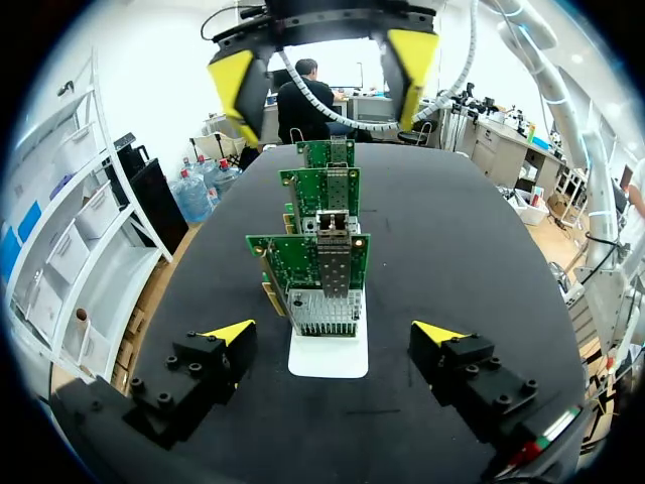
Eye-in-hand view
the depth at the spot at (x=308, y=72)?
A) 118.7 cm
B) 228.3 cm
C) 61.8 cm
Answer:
A)
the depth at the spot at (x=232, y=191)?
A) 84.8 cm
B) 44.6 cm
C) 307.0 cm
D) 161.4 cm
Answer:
B)
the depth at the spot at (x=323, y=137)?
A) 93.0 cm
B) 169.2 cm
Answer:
B)
